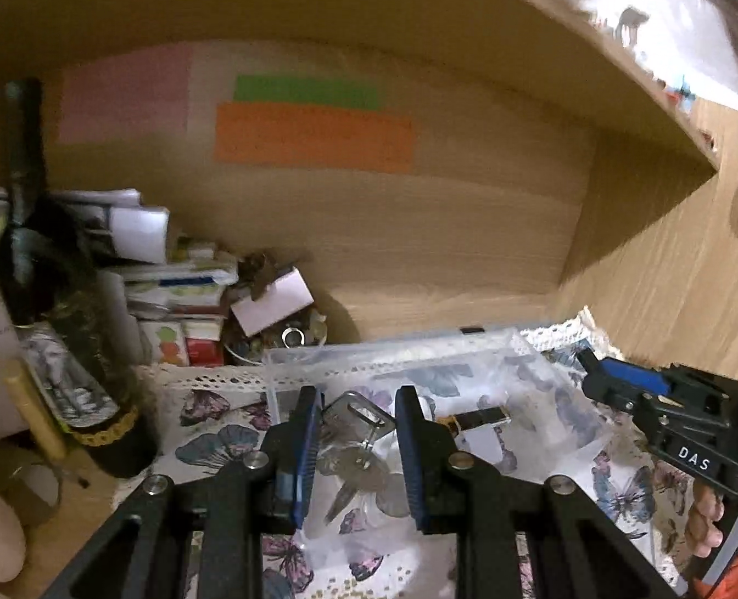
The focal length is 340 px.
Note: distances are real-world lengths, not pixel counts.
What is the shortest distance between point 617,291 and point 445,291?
0.271 metres

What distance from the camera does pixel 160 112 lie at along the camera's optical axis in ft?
0.778

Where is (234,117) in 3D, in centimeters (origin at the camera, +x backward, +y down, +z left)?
(-26.7, -17.4, 12.5)

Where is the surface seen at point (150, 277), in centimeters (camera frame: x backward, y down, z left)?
(-21.9, -1.8, 16.6)

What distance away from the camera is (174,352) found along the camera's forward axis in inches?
9.63

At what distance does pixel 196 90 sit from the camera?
24.0 cm

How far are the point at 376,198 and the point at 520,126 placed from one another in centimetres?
21.5

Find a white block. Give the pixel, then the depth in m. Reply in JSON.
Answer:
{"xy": [480, 443], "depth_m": 0.246}

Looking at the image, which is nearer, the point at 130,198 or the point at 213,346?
the point at 130,198

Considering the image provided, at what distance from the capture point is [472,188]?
38.7 cm

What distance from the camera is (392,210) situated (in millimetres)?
372

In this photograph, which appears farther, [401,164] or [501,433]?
[401,164]

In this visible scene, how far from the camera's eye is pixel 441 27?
171mm

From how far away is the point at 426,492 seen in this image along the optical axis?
0.071 metres

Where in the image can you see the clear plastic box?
(524, 363)

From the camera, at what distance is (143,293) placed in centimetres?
20.8

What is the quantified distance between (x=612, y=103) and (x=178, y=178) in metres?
0.419

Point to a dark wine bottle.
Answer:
(46, 309)

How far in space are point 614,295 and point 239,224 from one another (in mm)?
512
